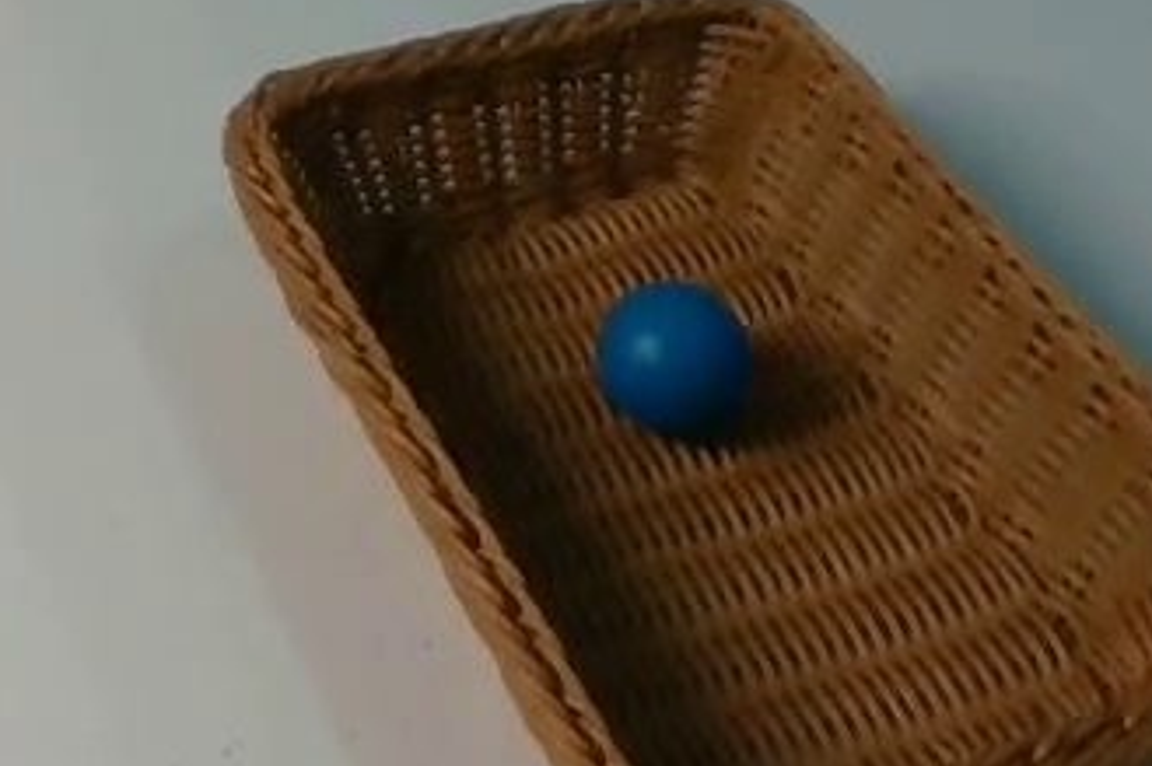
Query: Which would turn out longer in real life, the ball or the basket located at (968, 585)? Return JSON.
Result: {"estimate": "basket"}
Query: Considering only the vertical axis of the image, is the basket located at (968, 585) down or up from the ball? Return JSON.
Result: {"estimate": "down"}
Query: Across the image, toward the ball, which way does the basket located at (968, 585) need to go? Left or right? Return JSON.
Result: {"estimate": "left"}
